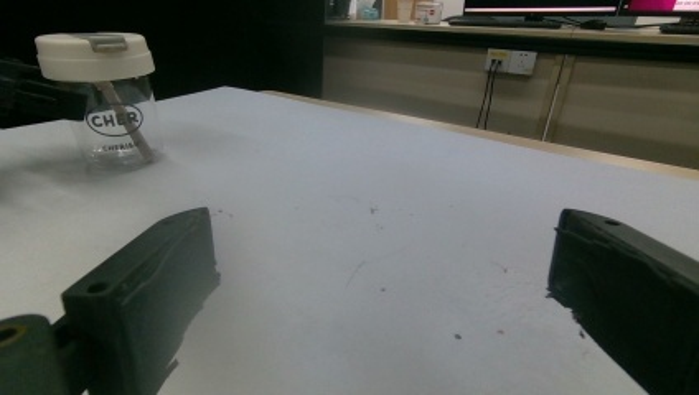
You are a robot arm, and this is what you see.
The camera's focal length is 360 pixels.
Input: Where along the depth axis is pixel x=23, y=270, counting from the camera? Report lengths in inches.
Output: approx. 8.5 in
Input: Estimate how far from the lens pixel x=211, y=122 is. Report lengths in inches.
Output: approx. 18.7 in
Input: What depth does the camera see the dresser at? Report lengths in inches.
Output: not visible
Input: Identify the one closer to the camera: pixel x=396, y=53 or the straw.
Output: the straw
